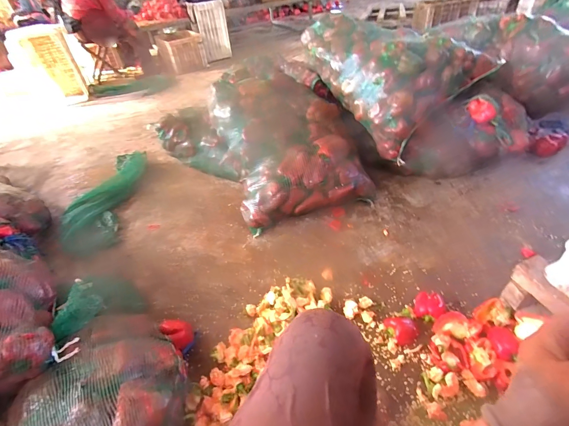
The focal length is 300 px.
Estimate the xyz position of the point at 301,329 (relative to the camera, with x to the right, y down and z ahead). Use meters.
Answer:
(0.018, 0.130, 0.335)

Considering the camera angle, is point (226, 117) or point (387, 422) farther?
point (226, 117)

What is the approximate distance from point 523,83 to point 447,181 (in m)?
0.457

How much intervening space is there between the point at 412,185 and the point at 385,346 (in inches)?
30.48

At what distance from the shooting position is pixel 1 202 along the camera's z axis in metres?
1.100

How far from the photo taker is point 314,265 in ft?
3.298

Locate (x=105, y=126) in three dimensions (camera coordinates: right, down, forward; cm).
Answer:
(-125.0, -60.2, 210.0)

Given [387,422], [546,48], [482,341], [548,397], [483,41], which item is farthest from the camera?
[483,41]

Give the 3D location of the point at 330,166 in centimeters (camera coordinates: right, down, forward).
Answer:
(17.5, -17.8, 115.4)

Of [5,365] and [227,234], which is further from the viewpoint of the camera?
[227,234]

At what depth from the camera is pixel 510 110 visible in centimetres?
116.0

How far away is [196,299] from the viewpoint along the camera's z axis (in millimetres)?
935

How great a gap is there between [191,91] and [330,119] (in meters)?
1.751

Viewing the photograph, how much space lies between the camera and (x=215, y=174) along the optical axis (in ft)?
4.827

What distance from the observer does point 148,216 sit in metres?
1.281

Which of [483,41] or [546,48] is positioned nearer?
[546,48]

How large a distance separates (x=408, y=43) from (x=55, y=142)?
2.171 m

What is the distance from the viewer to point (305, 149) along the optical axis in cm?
115.2

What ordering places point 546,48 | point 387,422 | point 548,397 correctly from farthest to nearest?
point 546,48, point 387,422, point 548,397

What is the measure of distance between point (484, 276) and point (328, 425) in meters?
0.839

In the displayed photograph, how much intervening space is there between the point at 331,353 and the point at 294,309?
527 mm

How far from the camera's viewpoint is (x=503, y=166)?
124.3cm

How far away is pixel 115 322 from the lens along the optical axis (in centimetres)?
73.1
